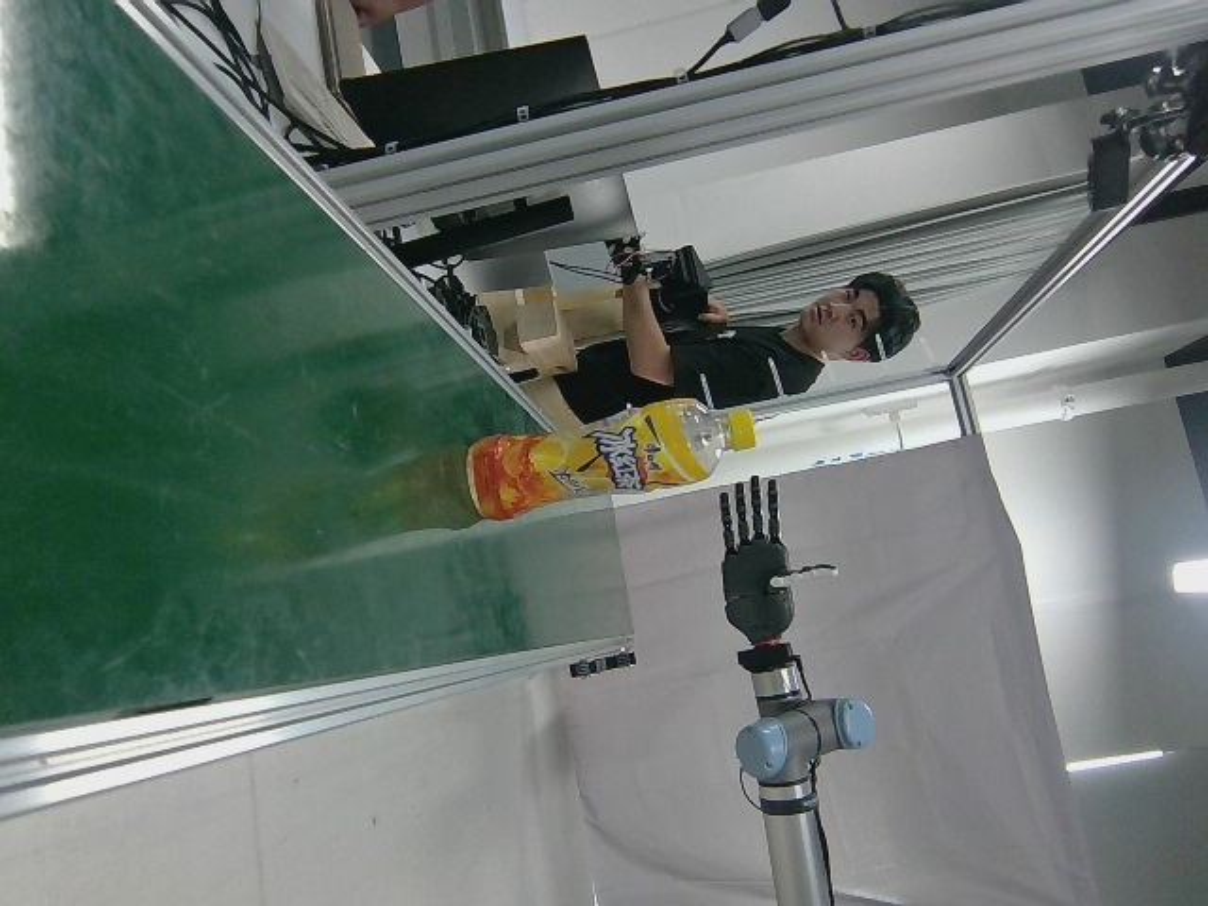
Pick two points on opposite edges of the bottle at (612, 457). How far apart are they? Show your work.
Real span ≈ 5.9 cm
Opposite edges: (605, 420), (619, 492)
Span in the image = √((619 - 605)² + (492 - 420)²) = 73 px
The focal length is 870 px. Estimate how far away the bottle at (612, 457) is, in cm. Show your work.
Distance = focal length × real span / span in the image = 870 × 5.9 / 73 = 70.3 cm
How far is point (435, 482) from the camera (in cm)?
57.1
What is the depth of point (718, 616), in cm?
175.8
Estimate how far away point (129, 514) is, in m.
0.247
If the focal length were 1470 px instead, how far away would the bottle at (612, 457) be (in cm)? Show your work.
Distance = focal length × real span / span in the image = 1470 × 5.9 / 73 = 118.8 cm
